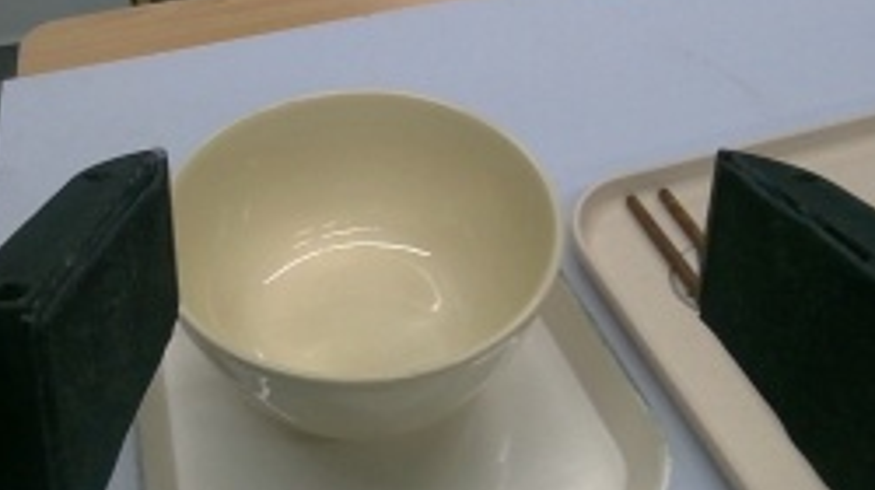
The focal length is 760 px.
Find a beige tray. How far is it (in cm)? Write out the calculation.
Position in the image: (523, 484)
Edges: (145, 480), (644, 412)
Span in the image = √((644 − 145)² + (480 − 412)²) = 504 px
Actual span ≈ 15.1 cm
Depth = focal length × actual span ÷ span in the image = 760 × 15.1 ÷ 504 = 22.8 cm
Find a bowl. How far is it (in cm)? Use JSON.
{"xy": [369, 222], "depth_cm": 28.4}
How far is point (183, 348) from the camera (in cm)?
26.6
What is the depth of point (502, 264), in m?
0.248
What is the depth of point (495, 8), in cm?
44.0
